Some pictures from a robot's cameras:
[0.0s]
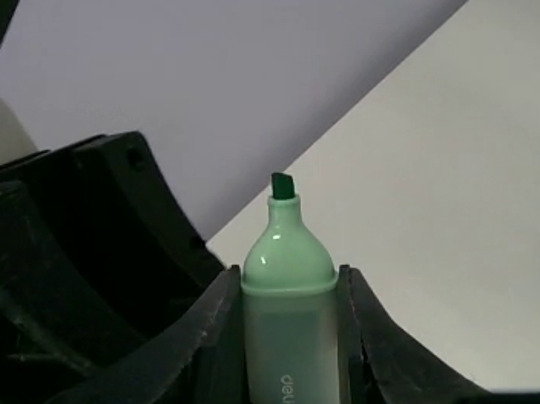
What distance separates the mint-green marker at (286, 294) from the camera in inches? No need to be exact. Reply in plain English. Its depth is about 5 in.
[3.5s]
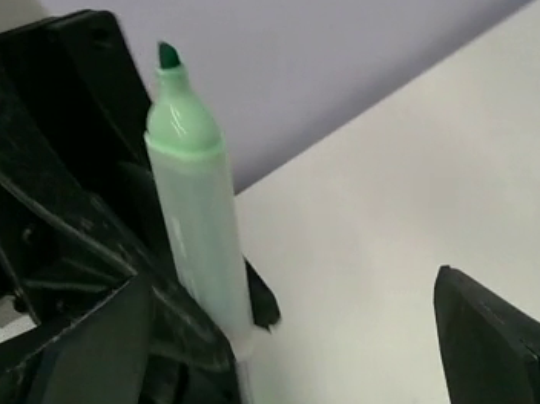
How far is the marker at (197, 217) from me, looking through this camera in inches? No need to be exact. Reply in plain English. Somewhere near 7 in.
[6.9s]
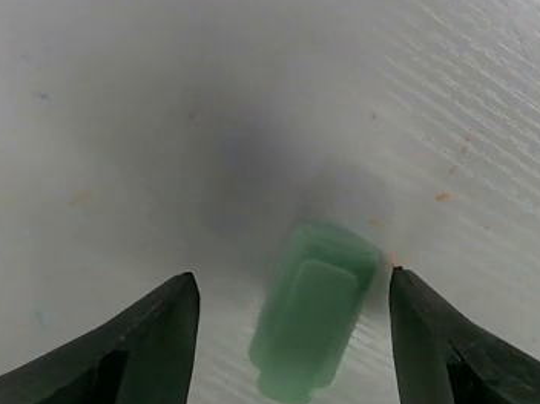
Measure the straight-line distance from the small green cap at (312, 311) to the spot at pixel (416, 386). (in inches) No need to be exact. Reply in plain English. roughly 2 in
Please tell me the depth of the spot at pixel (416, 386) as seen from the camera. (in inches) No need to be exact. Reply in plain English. About 4 in.
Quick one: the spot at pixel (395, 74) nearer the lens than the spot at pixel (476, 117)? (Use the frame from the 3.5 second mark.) No.
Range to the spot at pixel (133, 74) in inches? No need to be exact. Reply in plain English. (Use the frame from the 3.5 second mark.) Roughly 8 in from the viewpoint.
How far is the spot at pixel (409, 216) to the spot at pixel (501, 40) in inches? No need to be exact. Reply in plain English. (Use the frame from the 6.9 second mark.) I get 2 in.
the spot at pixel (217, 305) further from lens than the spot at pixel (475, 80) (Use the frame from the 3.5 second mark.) No.
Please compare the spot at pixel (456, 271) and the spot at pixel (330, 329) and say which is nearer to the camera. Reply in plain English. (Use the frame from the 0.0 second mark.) The spot at pixel (330, 329) is nearer the lens.
